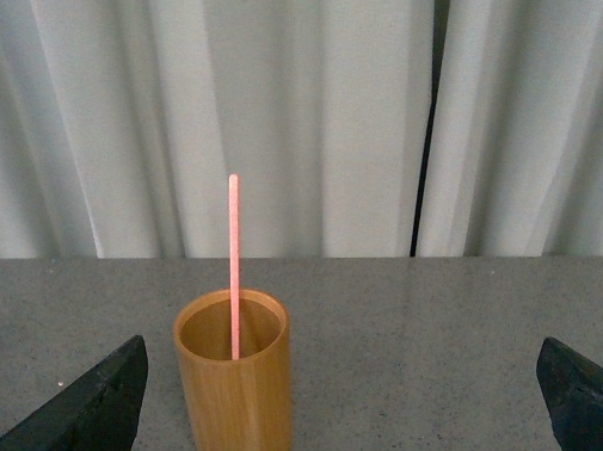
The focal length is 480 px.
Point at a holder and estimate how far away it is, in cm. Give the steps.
Pixel: (233, 409)
Endpoints: (183, 386), (289, 383)
Span in the image = sqrt((289 - 183)^2 + (386 - 383)^2) = 106 px
Physical span ≈ 7.5 cm
Depth = focal length * physical span / span in the image = 480 * 7.5 / 106 = 34.0 cm
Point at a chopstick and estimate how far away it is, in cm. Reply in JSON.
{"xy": [233, 260], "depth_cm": 35.7}
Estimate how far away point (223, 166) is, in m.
0.57
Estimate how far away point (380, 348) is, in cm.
49.4
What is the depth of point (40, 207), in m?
0.67
